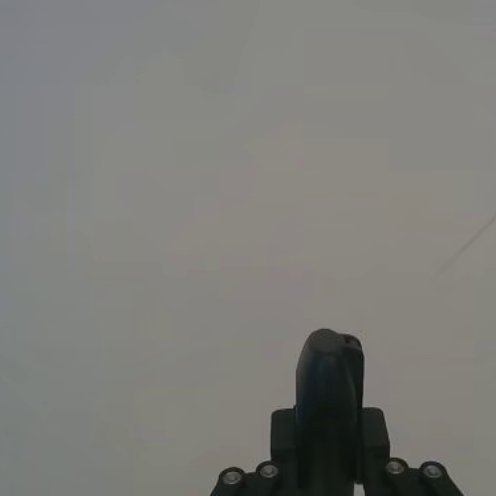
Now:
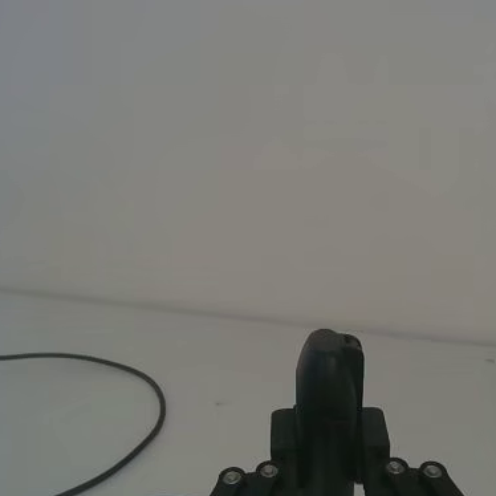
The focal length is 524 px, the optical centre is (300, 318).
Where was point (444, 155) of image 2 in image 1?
[462, 436]
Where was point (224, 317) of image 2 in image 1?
out of view
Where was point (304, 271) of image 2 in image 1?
out of view
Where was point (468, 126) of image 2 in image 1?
[483, 409]
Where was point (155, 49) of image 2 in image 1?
[175, 338]
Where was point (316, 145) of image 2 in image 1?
hidden
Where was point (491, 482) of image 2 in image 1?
out of view
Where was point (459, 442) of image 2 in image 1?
out of view
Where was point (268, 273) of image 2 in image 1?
out of view
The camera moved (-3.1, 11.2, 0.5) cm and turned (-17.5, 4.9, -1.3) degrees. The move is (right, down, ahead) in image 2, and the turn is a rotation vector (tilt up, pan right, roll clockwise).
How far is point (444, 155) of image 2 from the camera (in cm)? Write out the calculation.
Same point in image 1: (462, 436)
Lens distortion: small
With the camera's turn undone = (462, 436) rotated by (17.5, -4.9, 1.3) degrees = (410, 276)
Parallax in y = 276 - 155 = 121 px
Pixels from centre = 276 - 318 = -42 px
Depth = (focal length × move down - pixels from centre × move ahead) / parallax = (524 × 11.2 - (-42) × 0.5) / 121 = (5868.8 - (-21)) / 121 = 5889.8 / 121 = 48.7 cm
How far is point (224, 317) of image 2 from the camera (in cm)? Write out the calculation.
Same point in image 1: out of view, so can't triangulate
Depth by eye ≈ 57.6 cm
